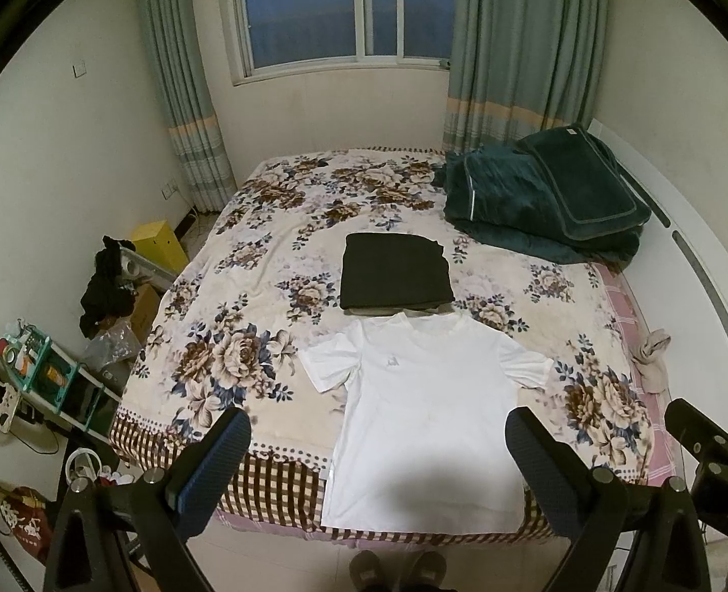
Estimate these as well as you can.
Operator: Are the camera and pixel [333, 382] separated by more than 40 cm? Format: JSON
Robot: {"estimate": true}
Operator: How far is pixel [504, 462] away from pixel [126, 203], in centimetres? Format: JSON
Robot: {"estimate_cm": 240.9}
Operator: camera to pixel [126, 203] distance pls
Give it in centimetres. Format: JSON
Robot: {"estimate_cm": 156.8}
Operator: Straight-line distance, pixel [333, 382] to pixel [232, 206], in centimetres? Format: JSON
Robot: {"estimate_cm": 109.9}
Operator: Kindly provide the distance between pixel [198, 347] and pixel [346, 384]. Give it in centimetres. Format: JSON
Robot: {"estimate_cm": 49.5}
